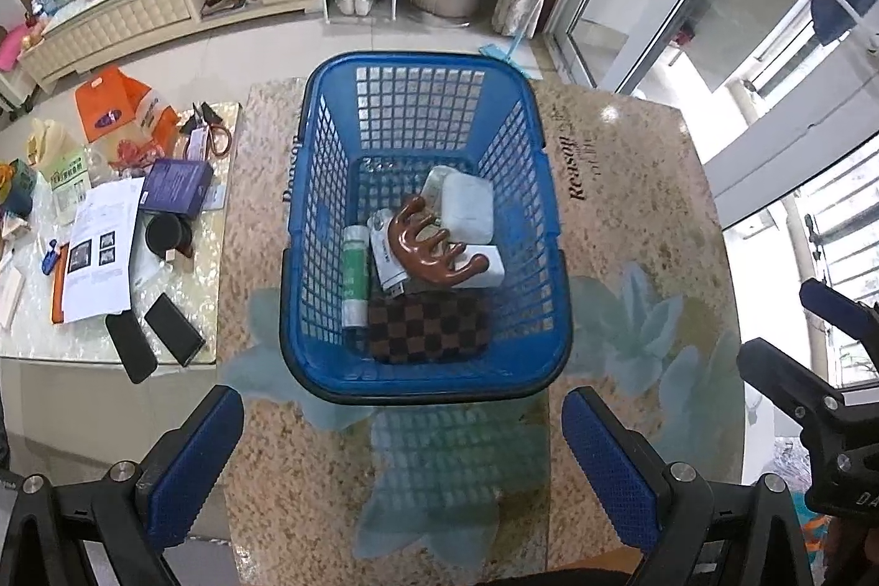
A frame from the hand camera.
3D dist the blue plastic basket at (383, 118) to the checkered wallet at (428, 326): 19.9 cm
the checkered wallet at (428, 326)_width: 6.0 cm
